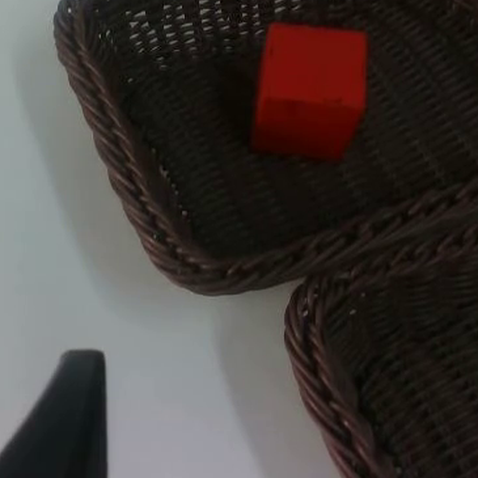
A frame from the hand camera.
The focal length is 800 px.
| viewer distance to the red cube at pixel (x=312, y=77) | 39.9 cm |
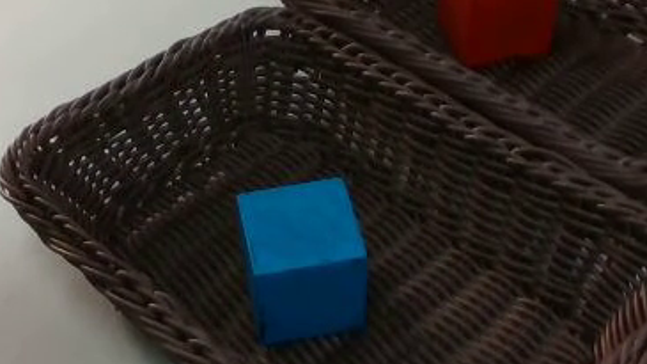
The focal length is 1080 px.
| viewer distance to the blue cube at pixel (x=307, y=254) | 45.1 cm |
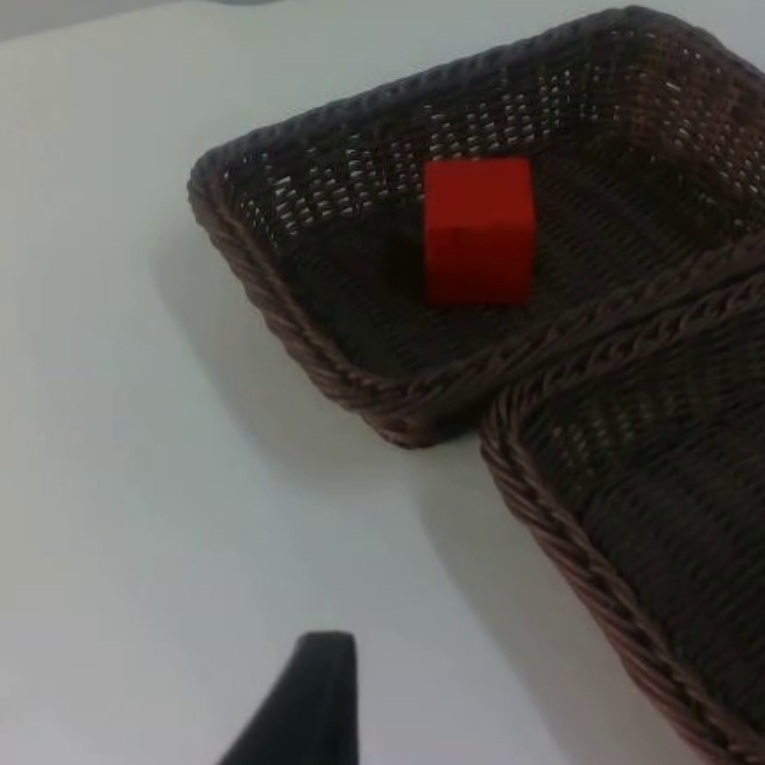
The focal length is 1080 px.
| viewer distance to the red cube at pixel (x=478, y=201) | 49.0 cm |
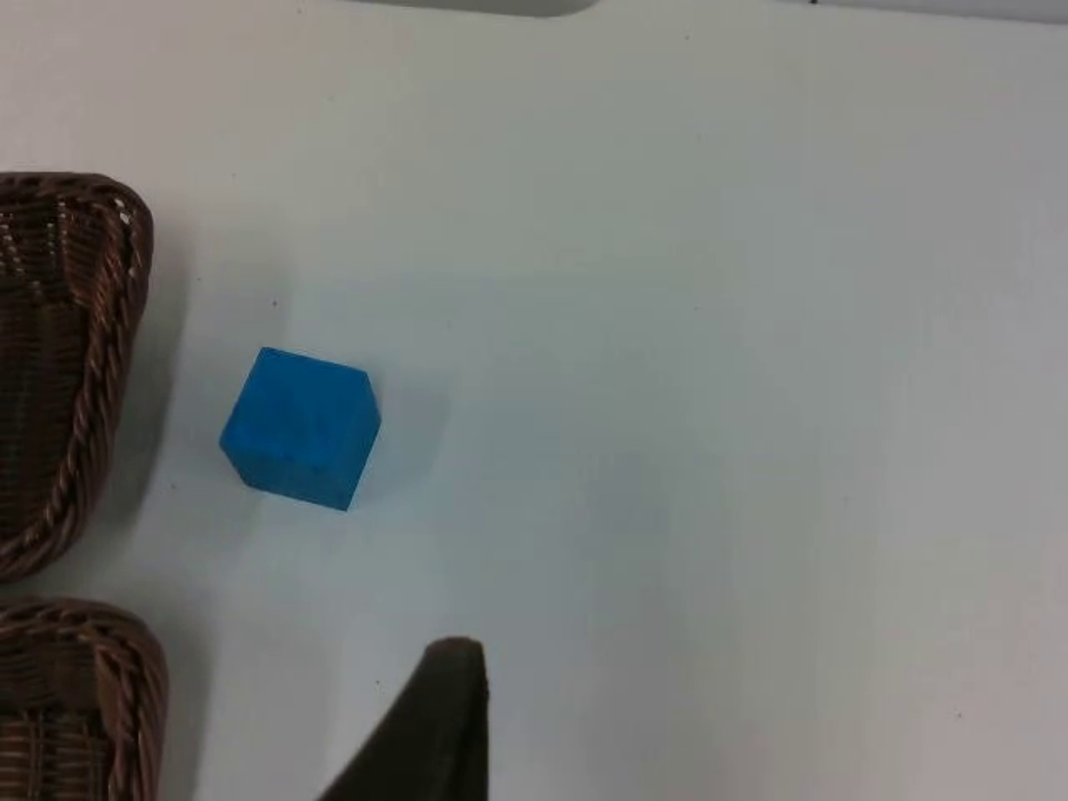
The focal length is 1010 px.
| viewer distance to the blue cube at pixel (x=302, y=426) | 42.7 cm |
